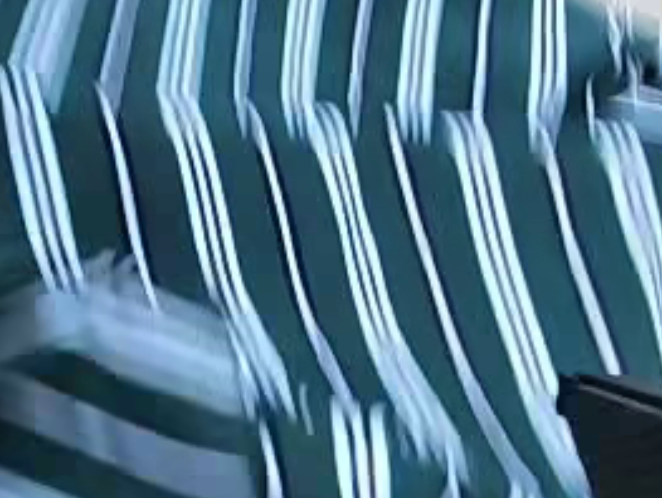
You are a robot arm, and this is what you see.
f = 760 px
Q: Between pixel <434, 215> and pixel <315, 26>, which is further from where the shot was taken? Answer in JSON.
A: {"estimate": "pixel <315, 26>"}
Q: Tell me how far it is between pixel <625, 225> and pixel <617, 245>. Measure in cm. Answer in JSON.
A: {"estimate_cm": 0.8}
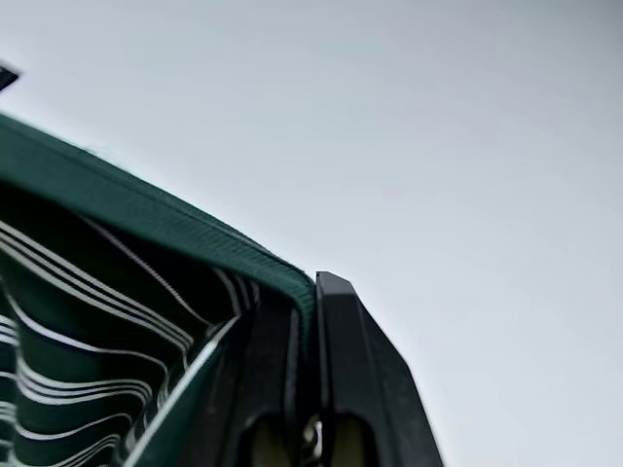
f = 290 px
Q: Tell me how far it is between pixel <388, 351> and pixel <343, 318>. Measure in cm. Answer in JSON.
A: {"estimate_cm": 1.2}
